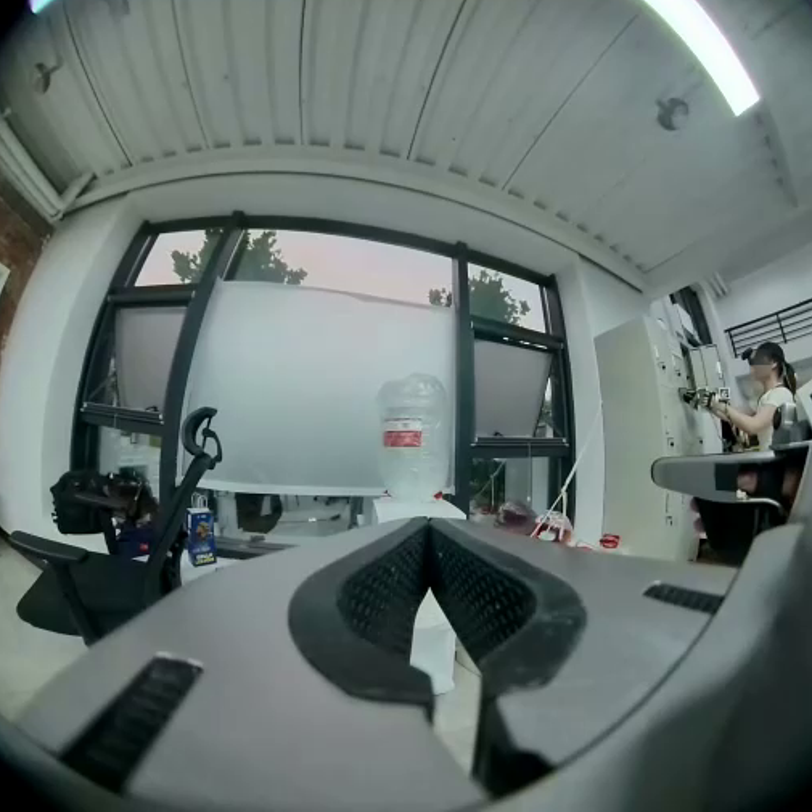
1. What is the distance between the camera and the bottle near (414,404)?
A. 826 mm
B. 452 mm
A
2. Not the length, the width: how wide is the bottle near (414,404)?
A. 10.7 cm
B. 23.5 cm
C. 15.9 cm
B
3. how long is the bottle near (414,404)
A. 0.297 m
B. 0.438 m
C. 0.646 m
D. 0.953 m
B
